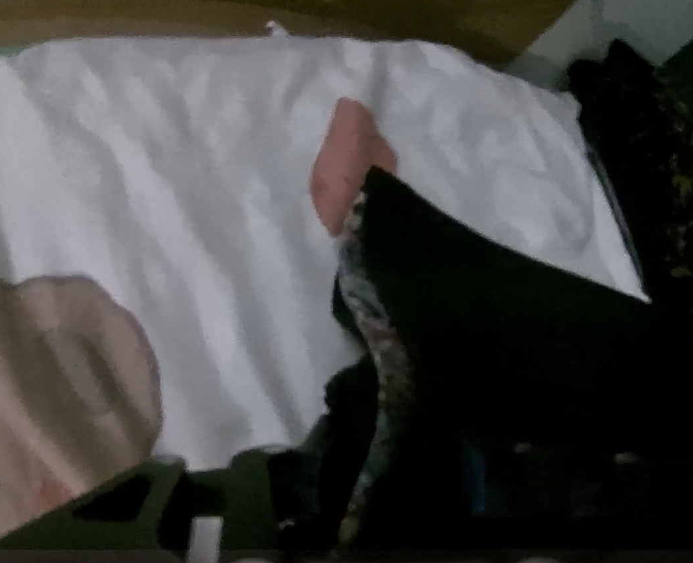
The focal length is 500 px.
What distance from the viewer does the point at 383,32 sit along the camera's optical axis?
34.3 centimetres

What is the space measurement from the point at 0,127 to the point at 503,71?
396mm

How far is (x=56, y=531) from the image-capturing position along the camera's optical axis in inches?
2.65

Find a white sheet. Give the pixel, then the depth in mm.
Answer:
(148, 189), 193 mm

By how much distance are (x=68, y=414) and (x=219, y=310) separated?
0.07 metres

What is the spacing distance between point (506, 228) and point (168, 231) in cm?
18.9

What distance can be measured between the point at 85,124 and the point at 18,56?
0.07 metres

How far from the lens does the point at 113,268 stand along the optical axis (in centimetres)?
17.2

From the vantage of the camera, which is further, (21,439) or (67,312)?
(67,312)

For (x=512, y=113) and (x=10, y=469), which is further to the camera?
(x=512, y=113)

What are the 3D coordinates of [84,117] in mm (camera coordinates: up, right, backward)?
(75, -120, -192)

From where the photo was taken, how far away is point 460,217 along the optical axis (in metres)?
0.27

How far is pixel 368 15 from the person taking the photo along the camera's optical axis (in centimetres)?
32.6

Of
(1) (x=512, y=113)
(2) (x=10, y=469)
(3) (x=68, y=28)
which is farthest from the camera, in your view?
(1) (x=512, y=113)

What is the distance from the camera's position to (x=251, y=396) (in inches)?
6.96

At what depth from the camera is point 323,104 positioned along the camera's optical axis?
252mm

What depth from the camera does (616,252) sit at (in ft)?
1.06

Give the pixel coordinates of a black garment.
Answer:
(520,321)

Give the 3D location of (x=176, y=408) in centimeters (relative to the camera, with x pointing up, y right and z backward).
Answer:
(-4.4, -6.1, -16.2)
